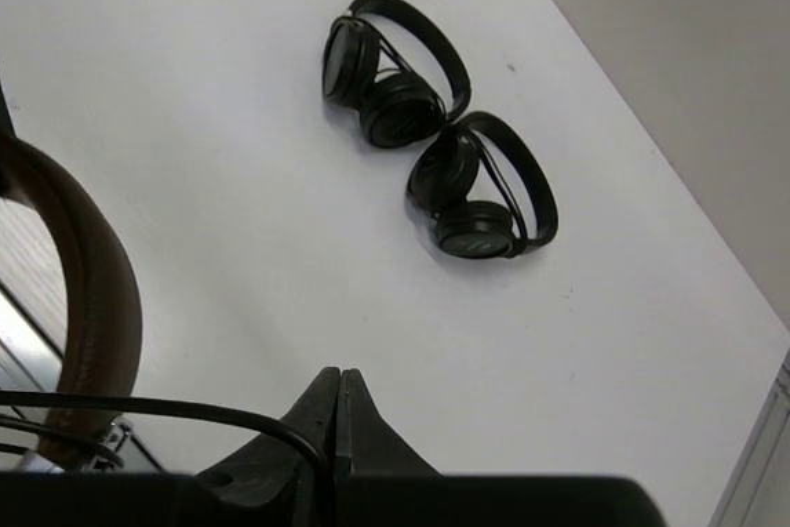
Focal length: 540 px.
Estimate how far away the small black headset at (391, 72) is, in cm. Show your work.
Real size ≈ 13.4 cm
Edges: (338, 19), (445, 126)
Apparent size = √((445 − 338)² + (126 − 19)²) = 151 px
Depth = focal length × real size ÷ apparent size = 540 × 13.4 ÷ 151 = 47.9 cm
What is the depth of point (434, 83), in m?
0.563
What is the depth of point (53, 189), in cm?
15.2
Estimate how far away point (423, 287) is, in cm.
49.7
